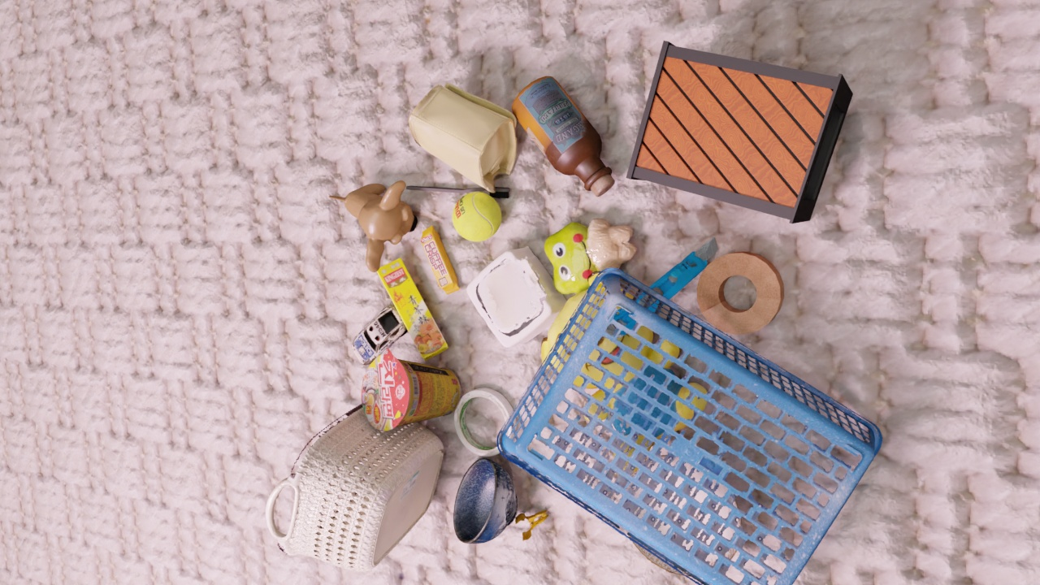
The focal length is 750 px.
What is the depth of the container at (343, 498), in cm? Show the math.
Edges: (419, 422), (318, 560)
Real size ≈ 23.4 cm
Size in the image = √((419 - 318)² + (560 - 422)²) = 171 px
Depth = focal length · real size / size in the image = 750 · 23.4 / 171 = 102.6 cm
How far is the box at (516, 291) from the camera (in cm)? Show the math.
Edges: (496, 258), (546, 332)
Real size ≈ 11.5 cm
Size in the image = √((546 - 496)² + (332 - 258)²) = 89 px
Depth = focal length · real size / size in the image = 750 · 11.5 / 89 = 96.9 cm
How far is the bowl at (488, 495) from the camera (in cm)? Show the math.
Edges: (483, 457), (483, 542)
Real size ≈ 11.7 cm
Size in the image = 542 - 457 = 85 px
Depth = focal length · real size / size in the image = 750 · 11.7 / 85 = 103.2 cm
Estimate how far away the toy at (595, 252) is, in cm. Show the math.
Edges: (552, 279), (632, 228)
Real size ≈ 11.8 cm
Size in the image = √((632 - 552)² + (279 - 228)²) = 95 px
Depth = focal length · real size / size in the image = 750 · 11.8 / 95 = 93.2 cm
